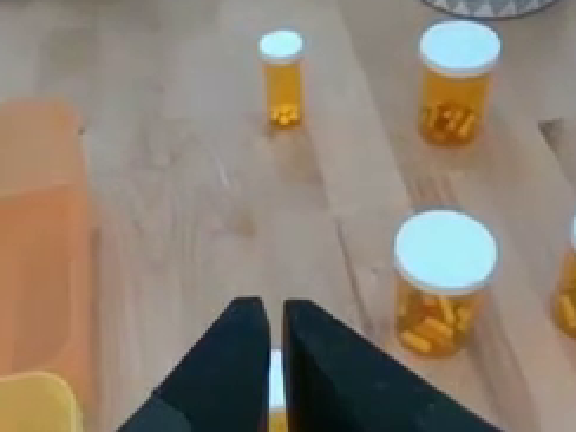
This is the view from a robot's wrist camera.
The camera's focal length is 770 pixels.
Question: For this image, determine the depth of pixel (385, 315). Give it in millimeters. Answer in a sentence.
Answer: The distance between the lens and pixel (385, 315) is 409 mm.

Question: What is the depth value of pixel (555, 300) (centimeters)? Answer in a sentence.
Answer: From the viewpoint of this photo, pixel (555, 300) is 40.2 cm away.

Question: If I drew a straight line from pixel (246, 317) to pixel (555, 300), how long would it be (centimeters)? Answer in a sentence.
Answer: The direct distance between pixel (246, 317) and pixel (555, 300) works out to 33.3 cm.

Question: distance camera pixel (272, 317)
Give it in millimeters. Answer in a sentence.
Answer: The estimated depth of pixel (272, 317) from the camera is 409 mm.

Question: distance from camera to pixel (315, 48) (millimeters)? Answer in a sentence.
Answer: The distance between the lens and pixel (315, 48) is 557 mm.

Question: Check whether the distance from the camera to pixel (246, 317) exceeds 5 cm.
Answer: Yes

